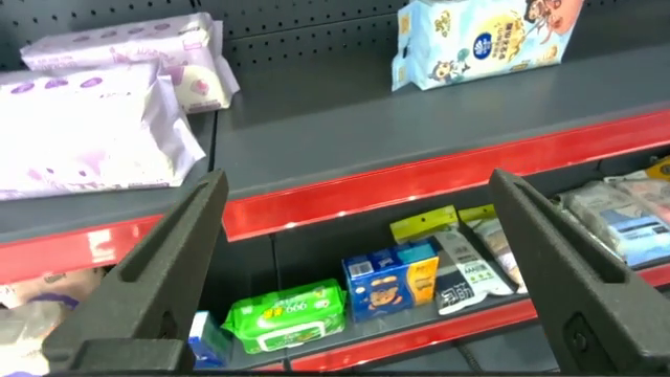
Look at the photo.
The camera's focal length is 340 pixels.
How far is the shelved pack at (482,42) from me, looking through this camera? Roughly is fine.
Depth: 42 cm.
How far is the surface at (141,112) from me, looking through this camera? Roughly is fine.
Depth: 31 cm.
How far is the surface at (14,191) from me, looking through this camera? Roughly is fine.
Depth: 35 cm.
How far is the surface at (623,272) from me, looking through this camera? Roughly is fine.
Depth: 8 cm.
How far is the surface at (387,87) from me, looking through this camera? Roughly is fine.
Depth: 47 cm.
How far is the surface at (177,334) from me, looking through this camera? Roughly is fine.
Depth: 9 cm.
